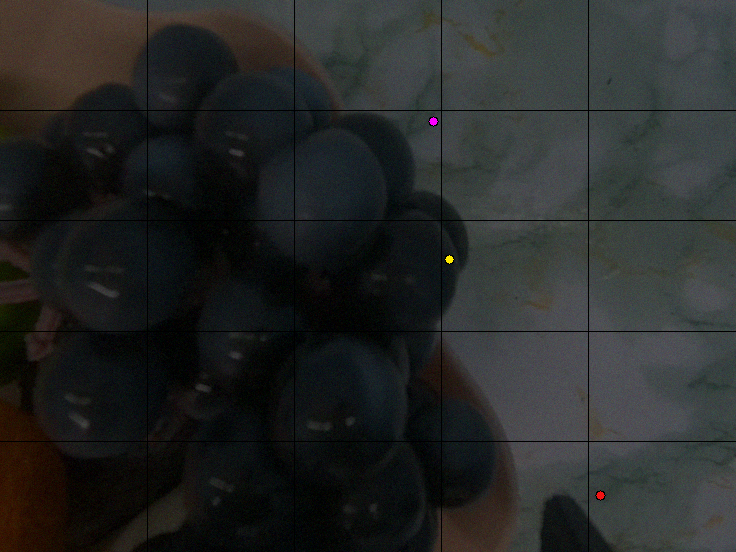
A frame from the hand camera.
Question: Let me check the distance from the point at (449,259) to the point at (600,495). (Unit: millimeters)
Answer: 137 millimeters.

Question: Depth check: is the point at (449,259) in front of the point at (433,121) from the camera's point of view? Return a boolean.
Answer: True

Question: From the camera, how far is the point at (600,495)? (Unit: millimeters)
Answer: 198 millimeters.

